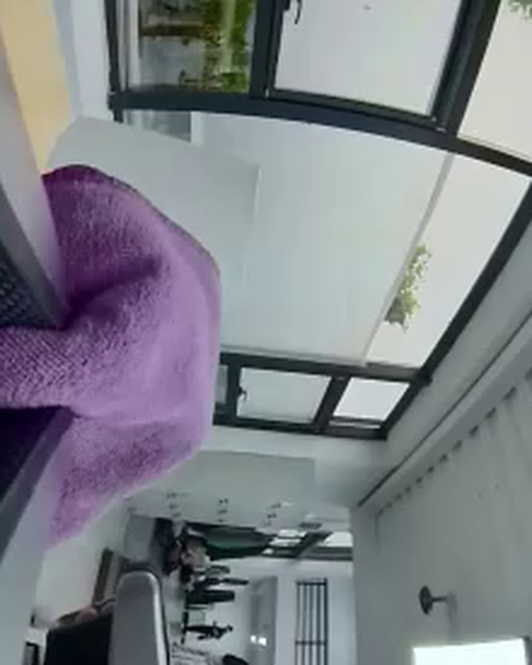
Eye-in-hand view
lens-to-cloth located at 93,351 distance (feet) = 0.3
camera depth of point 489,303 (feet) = 7.0
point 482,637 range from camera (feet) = 5.8
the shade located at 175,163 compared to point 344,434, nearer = shade located at 175,163
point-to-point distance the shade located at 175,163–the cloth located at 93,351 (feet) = 0.8
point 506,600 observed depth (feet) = 5.6
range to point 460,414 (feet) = 8.0
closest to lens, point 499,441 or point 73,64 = point 73,64
